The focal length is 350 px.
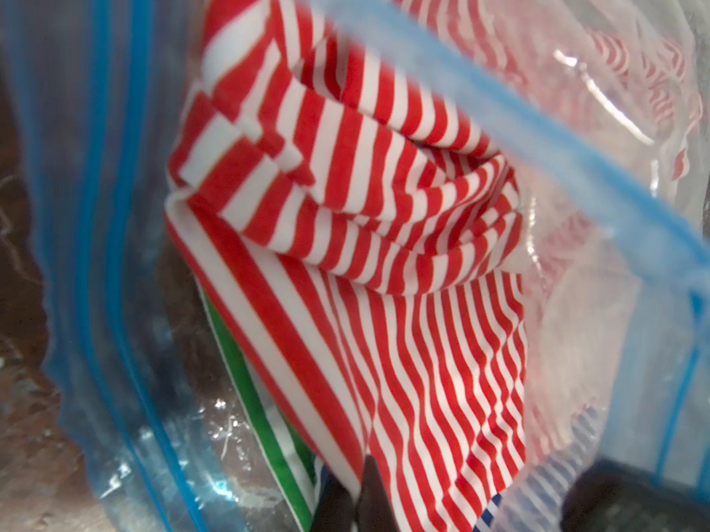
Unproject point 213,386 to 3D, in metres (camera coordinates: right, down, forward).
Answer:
(-0.045, 0.036, 0.110)

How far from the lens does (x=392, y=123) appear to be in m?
0.112

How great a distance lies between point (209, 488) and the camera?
0.365 ft

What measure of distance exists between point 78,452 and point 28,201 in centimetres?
6.2

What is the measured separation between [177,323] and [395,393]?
0.079 meters

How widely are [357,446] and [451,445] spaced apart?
0.277ft

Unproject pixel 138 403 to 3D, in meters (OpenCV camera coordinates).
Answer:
(-0.062, 0.037, 0.099)

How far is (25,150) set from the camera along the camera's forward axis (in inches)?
3.29

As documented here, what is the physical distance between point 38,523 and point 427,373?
12.7 cm

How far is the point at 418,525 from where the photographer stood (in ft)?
0.482

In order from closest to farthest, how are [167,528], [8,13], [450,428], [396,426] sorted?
[8,13] < [167,528] < [396,426] < [450,428]

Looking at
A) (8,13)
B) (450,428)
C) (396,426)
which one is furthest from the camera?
(450,428)

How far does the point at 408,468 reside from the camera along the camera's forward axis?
141 millimetres

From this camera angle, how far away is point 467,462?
16.4 centimetres

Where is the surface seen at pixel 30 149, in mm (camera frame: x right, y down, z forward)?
(-78, -26, 84)

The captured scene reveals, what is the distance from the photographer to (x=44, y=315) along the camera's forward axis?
8.7 centimetres

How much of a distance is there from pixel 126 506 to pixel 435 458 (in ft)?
0.377

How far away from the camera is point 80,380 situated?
0.091m

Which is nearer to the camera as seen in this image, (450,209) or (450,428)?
(450,209)

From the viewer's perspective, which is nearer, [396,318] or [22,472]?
[22,472]

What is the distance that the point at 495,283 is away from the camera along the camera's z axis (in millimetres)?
168

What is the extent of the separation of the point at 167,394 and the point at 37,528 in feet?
0.134

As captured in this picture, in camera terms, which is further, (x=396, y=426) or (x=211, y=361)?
(x=396, y=426)
